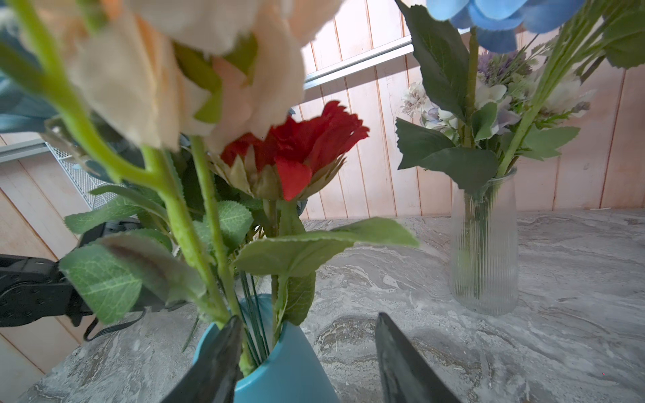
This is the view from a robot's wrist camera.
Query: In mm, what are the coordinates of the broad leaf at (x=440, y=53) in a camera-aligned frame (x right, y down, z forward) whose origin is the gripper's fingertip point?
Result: (115, -165, 96)
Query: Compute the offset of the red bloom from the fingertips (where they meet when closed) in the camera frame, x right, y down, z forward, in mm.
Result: (-1, -68, -13)
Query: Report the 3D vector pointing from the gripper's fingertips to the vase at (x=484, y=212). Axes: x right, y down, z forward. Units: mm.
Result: (232, -33, 196)
